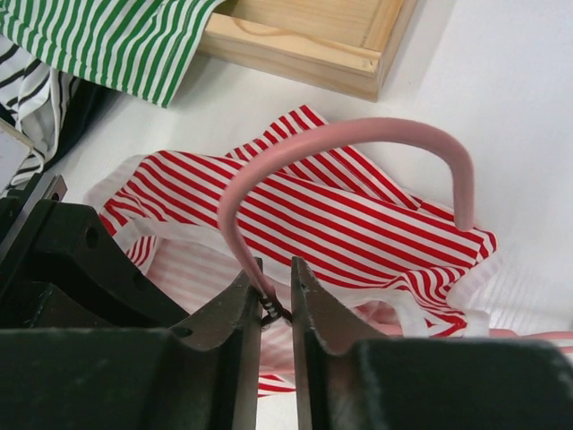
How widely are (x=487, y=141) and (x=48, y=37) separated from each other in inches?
14.92

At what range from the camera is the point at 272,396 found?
29.7cm

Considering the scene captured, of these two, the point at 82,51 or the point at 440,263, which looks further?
the point at 82,51

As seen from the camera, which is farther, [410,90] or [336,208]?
[410,90]

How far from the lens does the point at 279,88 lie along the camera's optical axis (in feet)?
1.066

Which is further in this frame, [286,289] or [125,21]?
[125,21]

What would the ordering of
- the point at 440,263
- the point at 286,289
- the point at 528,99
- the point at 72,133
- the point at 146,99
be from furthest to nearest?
the point at 72,133 > the point at 146,99 > the point at 528,99 > the point at 286,289 > the point at 440,263

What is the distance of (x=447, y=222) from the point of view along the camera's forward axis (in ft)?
0.724

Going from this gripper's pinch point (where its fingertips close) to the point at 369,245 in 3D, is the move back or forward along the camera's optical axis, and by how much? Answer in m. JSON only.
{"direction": "forward", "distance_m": 0.082}

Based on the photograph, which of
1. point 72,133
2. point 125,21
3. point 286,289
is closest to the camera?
point 286,289

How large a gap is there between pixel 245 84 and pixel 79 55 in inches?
5.81

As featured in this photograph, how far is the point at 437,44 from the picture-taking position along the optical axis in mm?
290

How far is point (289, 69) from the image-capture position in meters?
0.303

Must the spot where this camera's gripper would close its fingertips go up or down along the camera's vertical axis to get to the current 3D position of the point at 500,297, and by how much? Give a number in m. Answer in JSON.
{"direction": "down", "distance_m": 0.039}

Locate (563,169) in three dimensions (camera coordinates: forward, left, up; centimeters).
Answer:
(25.6, -20.4, 3.6)

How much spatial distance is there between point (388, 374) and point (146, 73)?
1.112 ft

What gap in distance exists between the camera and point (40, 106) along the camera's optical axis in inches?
13.28

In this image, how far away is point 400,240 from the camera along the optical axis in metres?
0.226

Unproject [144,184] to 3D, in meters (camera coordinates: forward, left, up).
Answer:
(0.242, 0.098, 0.023)

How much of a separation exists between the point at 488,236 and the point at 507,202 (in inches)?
2.51

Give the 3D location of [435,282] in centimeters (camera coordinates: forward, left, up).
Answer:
(21.9, -9.4, -4.1)

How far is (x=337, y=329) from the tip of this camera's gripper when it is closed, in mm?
72

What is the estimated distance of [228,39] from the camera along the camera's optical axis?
0.957 feet

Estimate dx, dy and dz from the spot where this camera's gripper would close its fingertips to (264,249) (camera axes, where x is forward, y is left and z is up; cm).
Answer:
(10.2, 1.2, -0.2)

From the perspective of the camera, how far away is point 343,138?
78 mm

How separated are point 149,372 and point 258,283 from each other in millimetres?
83

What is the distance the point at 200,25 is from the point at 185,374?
1.029ft
